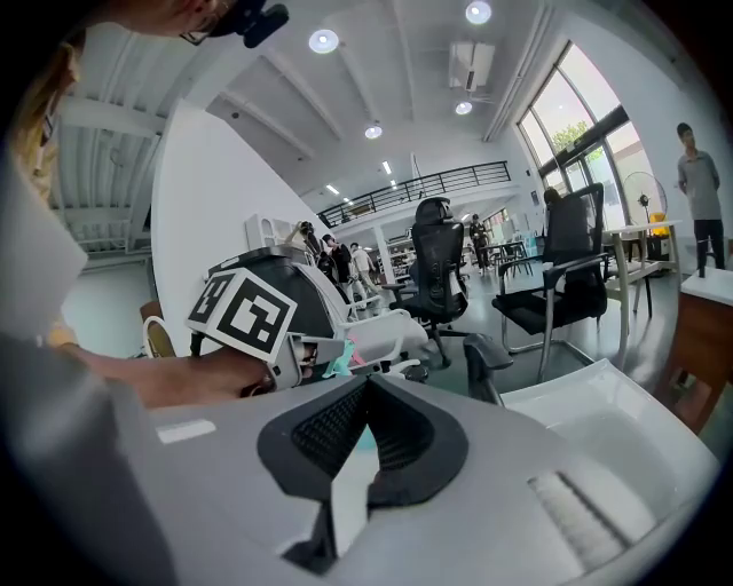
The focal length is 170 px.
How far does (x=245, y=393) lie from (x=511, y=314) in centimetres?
98.1

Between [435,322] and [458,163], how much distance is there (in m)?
4.09

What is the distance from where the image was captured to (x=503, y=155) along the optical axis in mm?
2594

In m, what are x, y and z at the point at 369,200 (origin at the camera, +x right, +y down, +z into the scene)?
(0.042, -2.444, 4.170)

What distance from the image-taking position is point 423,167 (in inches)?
138.05

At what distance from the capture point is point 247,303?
0.12 metres

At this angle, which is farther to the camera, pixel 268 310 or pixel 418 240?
pixel 418 240

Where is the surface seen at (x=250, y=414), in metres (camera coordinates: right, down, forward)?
(-0.047, 0.048, 0.053)

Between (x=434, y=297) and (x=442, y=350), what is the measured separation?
372 millimetres

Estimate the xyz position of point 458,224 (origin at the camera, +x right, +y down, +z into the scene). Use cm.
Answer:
(55.3, -42.7, 94.4)

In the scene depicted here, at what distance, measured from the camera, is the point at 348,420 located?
0.271 feet

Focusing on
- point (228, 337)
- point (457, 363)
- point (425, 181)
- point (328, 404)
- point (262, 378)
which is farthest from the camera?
point (425, 181)

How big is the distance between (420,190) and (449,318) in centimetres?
366.5

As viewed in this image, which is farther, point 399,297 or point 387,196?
point 387,196

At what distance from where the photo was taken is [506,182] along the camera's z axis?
2.69 metres

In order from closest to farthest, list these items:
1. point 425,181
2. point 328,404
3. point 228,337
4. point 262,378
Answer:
point 328,404, point 228,337, point 262,378, point 425,181

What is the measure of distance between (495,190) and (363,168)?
310.2 cm

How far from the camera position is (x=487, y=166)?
2.85m

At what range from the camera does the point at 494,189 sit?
283.9cm

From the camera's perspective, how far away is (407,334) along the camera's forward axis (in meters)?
0.75

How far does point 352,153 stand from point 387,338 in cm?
455.2

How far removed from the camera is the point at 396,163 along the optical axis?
3.61 m

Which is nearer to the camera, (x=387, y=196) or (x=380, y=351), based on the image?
(x=380, y=351)
